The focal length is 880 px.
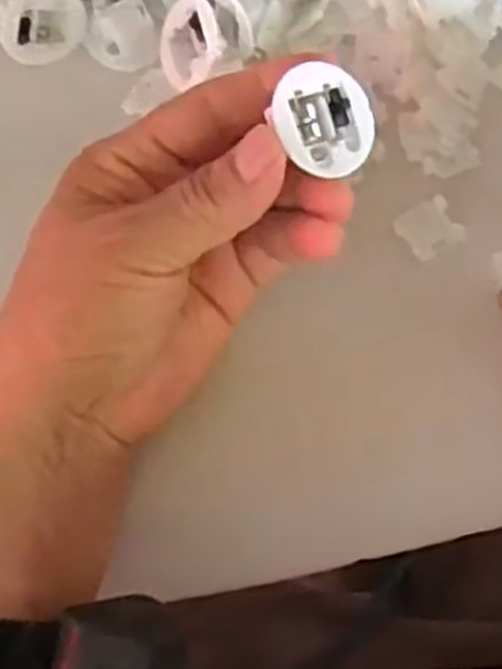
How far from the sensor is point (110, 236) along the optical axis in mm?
261

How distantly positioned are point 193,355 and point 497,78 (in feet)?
0.521

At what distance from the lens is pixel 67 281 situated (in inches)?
10.16

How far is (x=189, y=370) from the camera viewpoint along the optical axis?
0.293 metres

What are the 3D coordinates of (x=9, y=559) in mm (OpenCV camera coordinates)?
(-70, 66, 262)

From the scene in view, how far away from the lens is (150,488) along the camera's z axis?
0.300m

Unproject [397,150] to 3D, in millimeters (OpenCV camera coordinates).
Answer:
(55, -69, 329)

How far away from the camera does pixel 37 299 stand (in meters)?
0.258

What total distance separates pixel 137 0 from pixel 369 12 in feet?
0.290

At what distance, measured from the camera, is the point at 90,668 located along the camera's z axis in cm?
24.9

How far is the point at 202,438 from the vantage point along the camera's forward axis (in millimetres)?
307

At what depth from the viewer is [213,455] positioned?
1.009 feet

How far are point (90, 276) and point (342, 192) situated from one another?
7.7 centimetres

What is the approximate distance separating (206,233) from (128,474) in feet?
0.290

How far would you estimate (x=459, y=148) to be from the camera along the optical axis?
32.4 cm

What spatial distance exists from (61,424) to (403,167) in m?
0.155

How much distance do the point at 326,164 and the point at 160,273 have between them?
5.8 cm

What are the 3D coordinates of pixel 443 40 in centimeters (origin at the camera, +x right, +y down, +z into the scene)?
(7.4, -11.2, 33.5)
